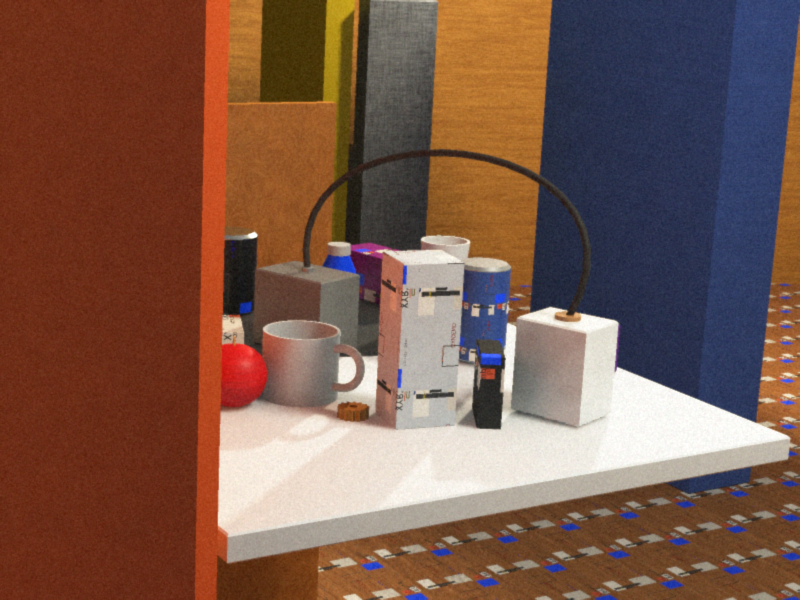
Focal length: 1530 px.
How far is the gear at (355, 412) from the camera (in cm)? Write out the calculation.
True size ~ 3.3 cm
Edge pixels: (337, 412), (368, 412)
Apparent size = 368 - 337 = 31 px
Depth = focal length * true size / apparent size = 1530 * 3.3 / 31 = 162.9 cm
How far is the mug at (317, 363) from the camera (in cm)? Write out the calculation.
True size ~ 10.9 cm
Edge pixels: (265, 362), (364, 365)
Apparent size = sqrt((364 - 265)**2 + (365 - 362)**2) = 99 px
Depth = focal length * true size / apparent size = 1530 * 10.9 / 99 = 168.5 cm
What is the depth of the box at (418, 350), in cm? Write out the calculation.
True size ~ 18.8 cm
Edge pixels: (415, 428), (423, 250)
Apparent size = sqrt((423 - 415)**2 + (428 - 250)**2) = 178 px
Depth = focal length * true size / apparent size = 1530 * 18.8 / 178 = 161.6 cm
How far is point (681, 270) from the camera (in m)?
3.294
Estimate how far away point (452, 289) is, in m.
1.597
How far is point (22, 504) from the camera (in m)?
1.693
